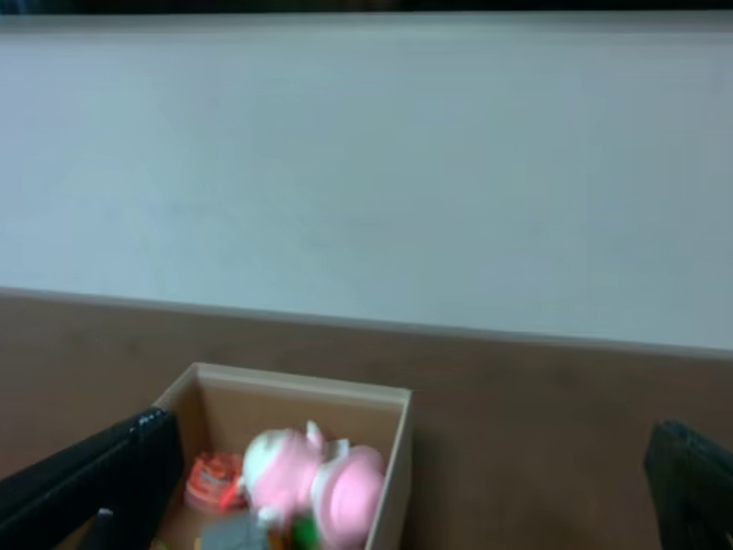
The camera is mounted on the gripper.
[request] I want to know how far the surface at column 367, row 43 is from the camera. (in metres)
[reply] About 0.521 metres from the camera.
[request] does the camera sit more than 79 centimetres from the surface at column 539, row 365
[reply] No.
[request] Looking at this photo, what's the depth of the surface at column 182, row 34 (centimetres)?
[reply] About 57.0 centimetres.
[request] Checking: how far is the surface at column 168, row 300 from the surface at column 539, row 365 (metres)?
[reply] The distance is about 0.515 metres.
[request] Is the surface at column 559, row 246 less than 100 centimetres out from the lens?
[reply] Yes.
